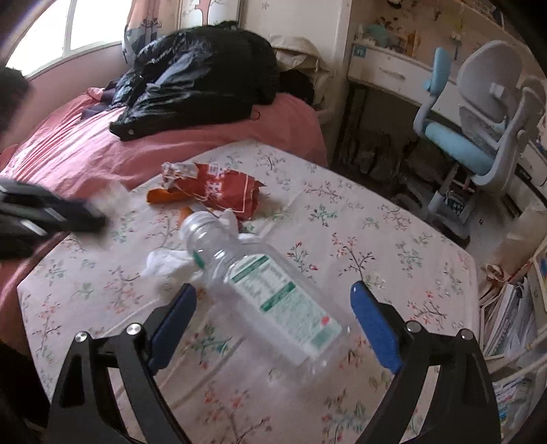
The 3D distance between the bed at (393, 239) and the plastic bottle at (266, 290) comes to 203mm.
The plastic bottle at (266, 290) has a depth from the camera of 124mm.
Straight-line distance, point (375, 97) to point (288, 115): 1077mm.
Checking point (288, 115) against point (440, 269), the one with less depth is point (440, 269).
The bed at (393, 239) lies at roughly 244mm from the camera.
The camera is separated from point (416, 120) by 541mm.
